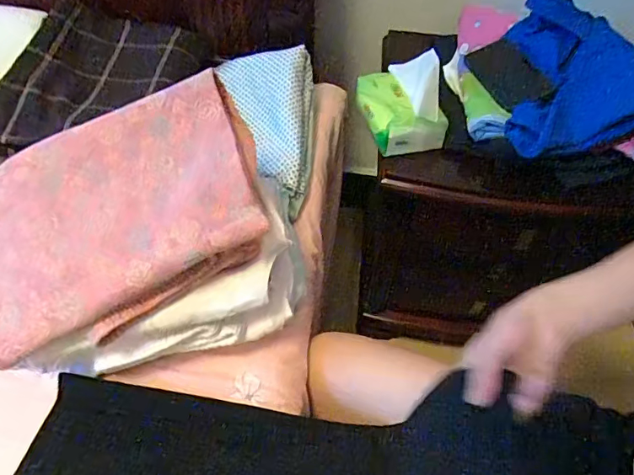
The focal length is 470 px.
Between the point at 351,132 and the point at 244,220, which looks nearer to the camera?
the point at 244,220

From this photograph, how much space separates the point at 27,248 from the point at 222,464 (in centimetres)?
27.4

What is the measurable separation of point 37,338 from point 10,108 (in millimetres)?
350

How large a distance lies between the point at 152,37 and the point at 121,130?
0.310m

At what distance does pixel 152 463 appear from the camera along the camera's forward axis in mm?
468

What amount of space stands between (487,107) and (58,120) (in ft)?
1.944

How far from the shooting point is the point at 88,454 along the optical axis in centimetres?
46.5

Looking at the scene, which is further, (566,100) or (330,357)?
(566,100)

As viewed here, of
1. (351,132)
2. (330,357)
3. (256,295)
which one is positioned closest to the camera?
(256,295)

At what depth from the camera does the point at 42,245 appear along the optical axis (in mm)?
436

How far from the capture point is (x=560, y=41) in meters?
0.714

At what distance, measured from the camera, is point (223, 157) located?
0.441 meters

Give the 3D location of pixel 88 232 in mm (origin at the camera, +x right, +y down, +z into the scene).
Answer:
(-200, -4, 431)

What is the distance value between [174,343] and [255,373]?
0.100 meters

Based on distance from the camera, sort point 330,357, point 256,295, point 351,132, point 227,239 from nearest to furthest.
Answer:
1. point 227,239
2. point 256,295
3. point 330,357
4. point 351,132

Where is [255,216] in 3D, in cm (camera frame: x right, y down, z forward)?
(-5.3, -1.9, 41.4)

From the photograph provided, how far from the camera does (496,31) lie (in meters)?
0.865

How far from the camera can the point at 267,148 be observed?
0.648 m

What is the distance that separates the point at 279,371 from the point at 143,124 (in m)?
0.298

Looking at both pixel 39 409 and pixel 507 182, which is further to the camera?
pixel 507 182

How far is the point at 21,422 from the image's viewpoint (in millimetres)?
482

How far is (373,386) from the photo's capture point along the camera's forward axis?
55.4 cm

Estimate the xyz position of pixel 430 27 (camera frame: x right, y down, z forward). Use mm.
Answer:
(215, -399, 879)
